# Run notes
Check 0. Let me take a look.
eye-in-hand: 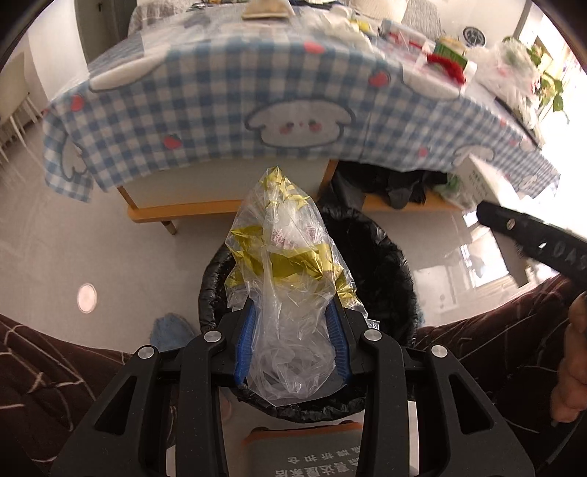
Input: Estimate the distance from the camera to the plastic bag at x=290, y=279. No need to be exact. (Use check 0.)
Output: approximately 4 in
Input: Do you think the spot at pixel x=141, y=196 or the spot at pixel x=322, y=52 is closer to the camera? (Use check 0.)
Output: the spot at pixel x=322, y=52
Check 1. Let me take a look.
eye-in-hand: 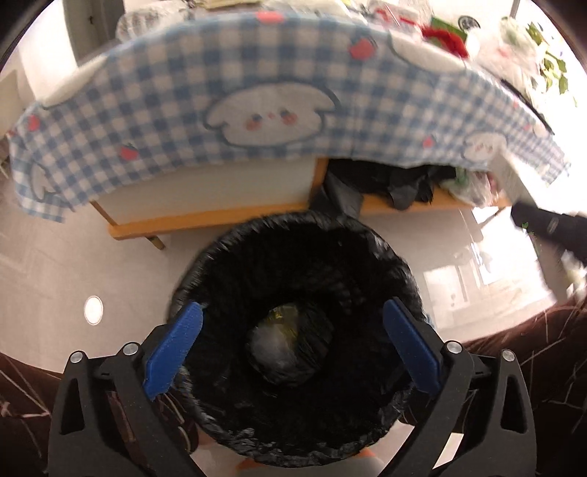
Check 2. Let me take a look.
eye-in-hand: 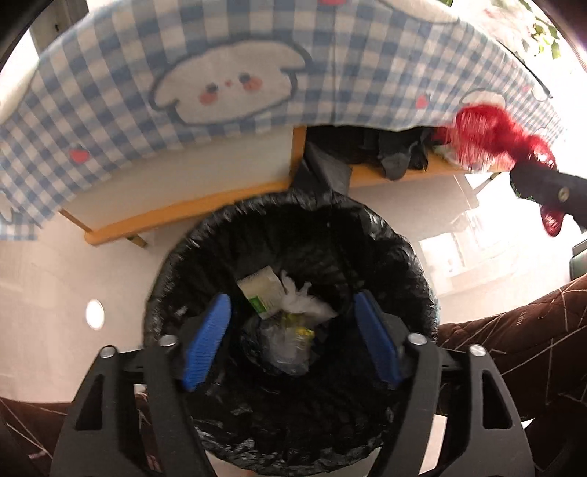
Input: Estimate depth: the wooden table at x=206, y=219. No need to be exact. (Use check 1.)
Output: approximately 14 in
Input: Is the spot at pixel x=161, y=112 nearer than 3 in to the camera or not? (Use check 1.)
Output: no
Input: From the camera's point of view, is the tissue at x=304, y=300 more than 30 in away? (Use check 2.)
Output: no
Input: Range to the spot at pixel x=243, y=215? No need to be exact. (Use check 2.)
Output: approximately 8 in
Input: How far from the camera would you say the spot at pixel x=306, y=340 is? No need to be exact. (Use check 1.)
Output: approximately 16 in
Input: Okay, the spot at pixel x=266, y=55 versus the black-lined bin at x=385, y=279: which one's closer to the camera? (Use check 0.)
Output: the spot at pixel x=266, y=55
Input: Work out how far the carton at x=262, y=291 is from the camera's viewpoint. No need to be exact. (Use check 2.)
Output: approximately 14 in
